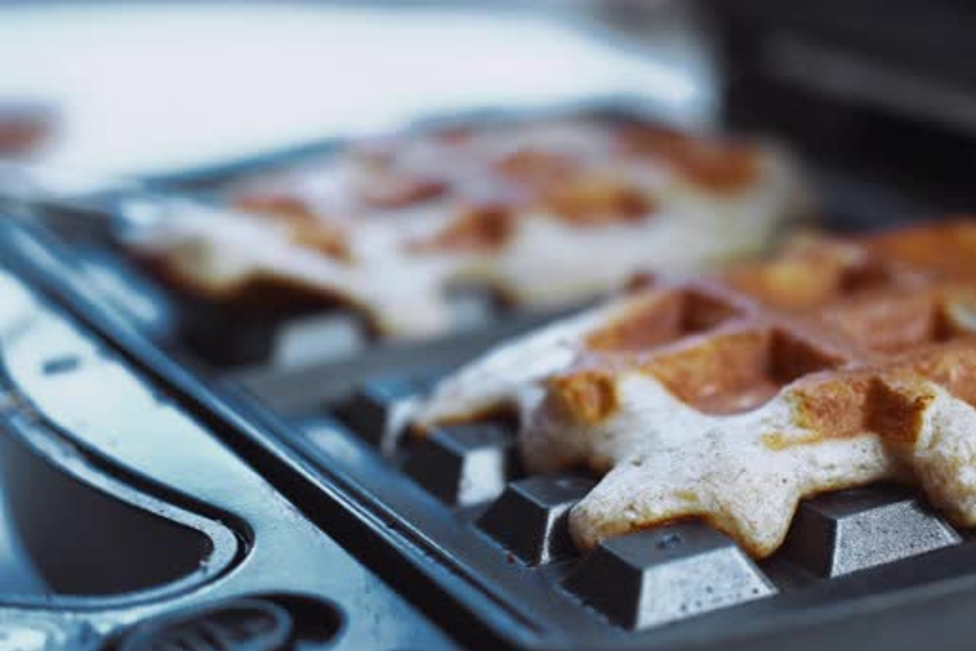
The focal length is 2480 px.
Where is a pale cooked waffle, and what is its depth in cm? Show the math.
Pixel: (478, 216)
Endpoints: (136, 250), (803, 187)
Apparent size = sqrt((803 - 136)**2 + (250 - 187)**2) = 670 px
Physical size ~ 11.5 cm
Depth = focal length * physical size / apparent size = 2480 * 11.5 / 670 = 42.6 cm
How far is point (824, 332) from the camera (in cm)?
34.4
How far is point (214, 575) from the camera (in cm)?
29.8
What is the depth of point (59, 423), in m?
0.334
